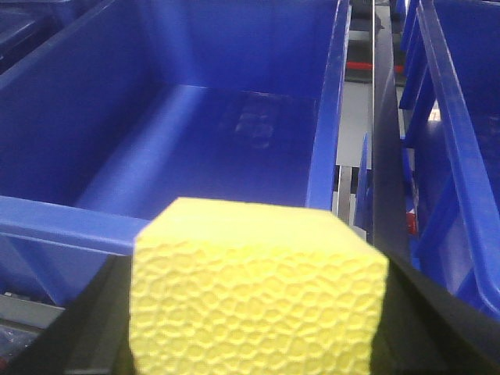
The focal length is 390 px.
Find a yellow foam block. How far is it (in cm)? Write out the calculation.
Position in the image: (258, 297)
Edge pixels: (130, 286), (385, 286)
Size in pixels = 385 - 130 = 255 px
Actual size: about 5.2 cm
Distance from the camera = focal length * actual size / size in pixels = 390 * 5.2 / 255 = 8.0 cm
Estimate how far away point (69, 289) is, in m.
0.347
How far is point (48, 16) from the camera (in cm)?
55.3
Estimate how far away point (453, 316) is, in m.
0.075
